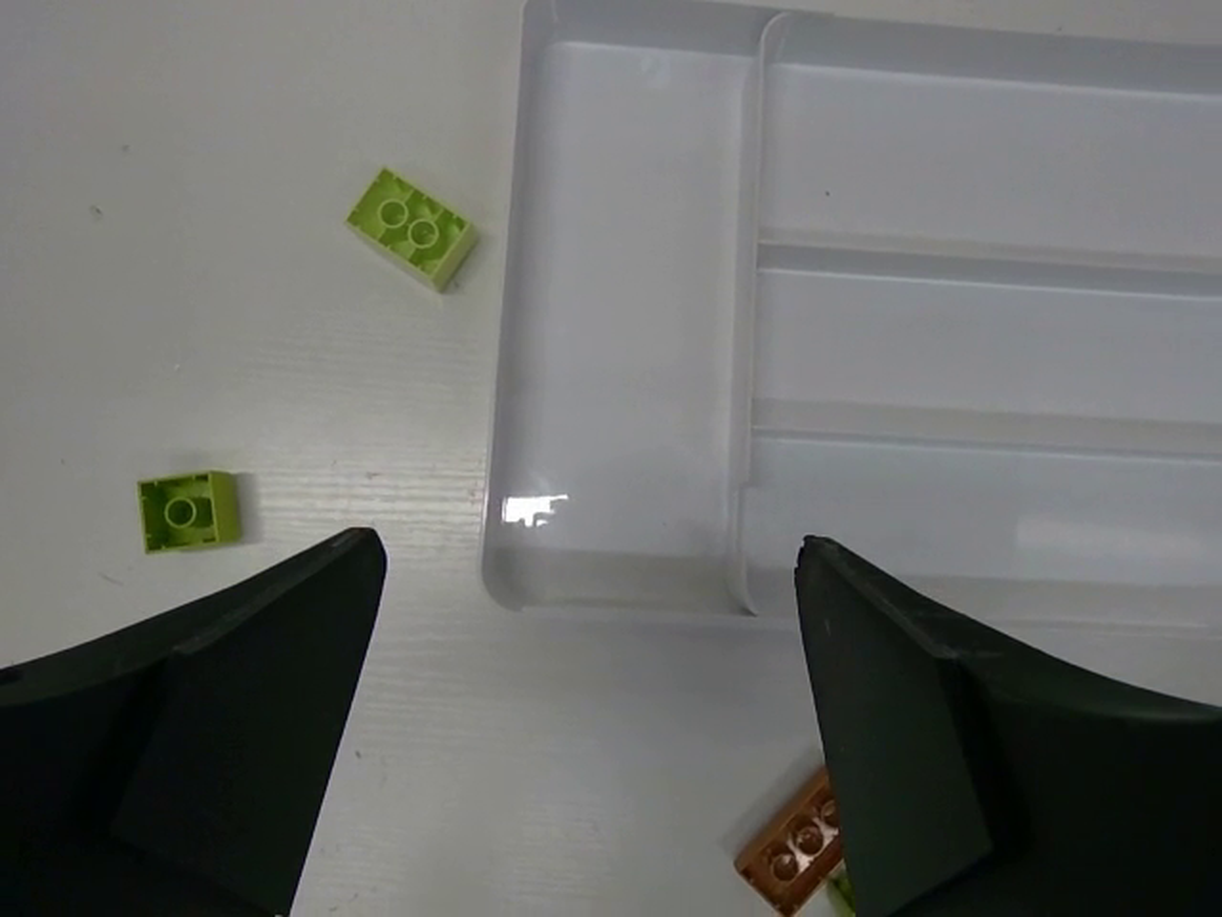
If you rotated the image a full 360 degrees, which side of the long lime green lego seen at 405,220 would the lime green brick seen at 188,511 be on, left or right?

Left

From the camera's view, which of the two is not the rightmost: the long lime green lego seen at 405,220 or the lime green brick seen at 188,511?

The lime green brick

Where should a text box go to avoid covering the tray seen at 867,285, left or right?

Left

